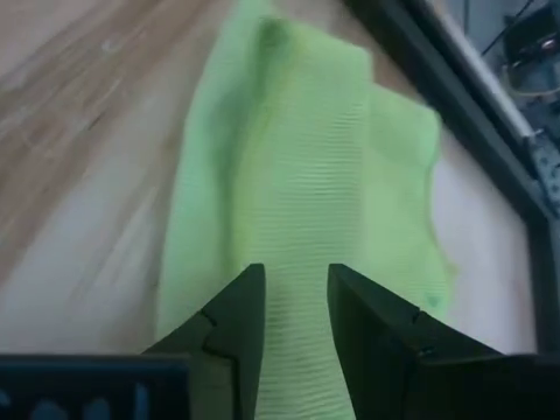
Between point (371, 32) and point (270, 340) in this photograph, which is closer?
point (270, 340)

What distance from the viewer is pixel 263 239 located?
0.125m

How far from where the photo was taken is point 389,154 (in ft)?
0.701

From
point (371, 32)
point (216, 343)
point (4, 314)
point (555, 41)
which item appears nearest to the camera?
point (216, 343)

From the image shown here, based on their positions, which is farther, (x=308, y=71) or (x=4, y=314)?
(x=308, y=71)

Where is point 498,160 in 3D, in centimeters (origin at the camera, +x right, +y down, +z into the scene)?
(18.2, -4.1, 32.4)

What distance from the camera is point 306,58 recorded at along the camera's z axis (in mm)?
132

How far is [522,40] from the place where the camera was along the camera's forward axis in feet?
12.647

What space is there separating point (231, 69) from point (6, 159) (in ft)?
0.257

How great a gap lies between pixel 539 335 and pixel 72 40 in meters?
0.363

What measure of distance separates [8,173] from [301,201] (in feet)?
0.290

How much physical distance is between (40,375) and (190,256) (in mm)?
87

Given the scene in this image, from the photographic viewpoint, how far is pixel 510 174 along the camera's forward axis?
331 millimetres

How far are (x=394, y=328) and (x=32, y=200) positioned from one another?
0.099 m

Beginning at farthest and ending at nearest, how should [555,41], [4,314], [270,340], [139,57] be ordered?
[555,41], [139,57], [270,340], [4,314]

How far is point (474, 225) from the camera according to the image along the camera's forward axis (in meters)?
0.292

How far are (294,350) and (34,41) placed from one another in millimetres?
129

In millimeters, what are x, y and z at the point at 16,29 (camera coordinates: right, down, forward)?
(-81, -56, 112)

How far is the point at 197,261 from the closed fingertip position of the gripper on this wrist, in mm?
33

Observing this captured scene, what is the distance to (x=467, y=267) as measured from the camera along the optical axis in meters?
0.263

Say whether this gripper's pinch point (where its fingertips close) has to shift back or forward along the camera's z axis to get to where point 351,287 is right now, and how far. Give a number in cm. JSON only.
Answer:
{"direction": "back", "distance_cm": 2.2}

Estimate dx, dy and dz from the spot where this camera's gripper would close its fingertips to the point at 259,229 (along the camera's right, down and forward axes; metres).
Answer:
(-0.012, -0.013, 0.015)

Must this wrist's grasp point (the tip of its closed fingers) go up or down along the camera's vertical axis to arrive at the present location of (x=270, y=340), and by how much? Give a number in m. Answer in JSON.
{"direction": "down", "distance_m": 0.022}

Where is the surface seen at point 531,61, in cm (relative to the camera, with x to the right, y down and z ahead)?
(249.2, -147.9, 386.8)

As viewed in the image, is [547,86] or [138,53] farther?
[547,86]

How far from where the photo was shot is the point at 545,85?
390.2 centimetres

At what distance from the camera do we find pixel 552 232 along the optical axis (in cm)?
35.2
